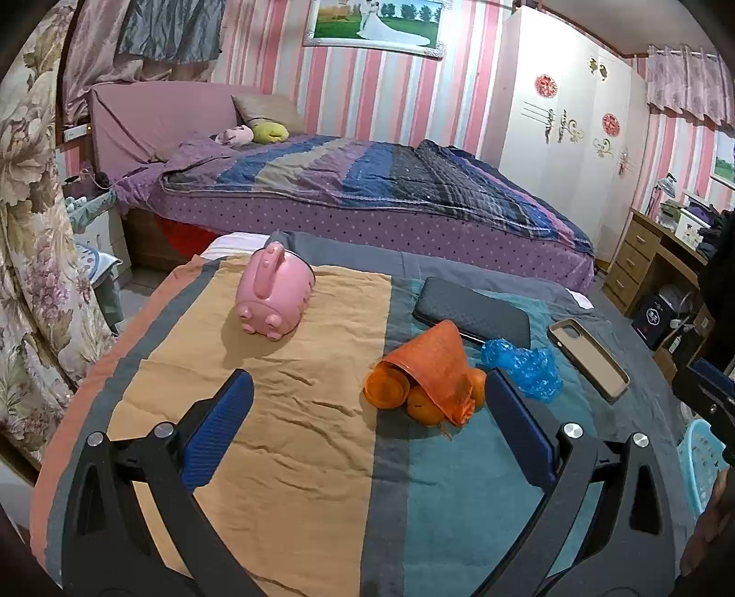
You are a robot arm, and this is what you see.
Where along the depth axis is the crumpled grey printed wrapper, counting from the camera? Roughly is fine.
This photo doesn't show any crumpled grey printed wrapper.

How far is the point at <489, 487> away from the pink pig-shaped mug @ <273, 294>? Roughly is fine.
Approximately 0.25 metres

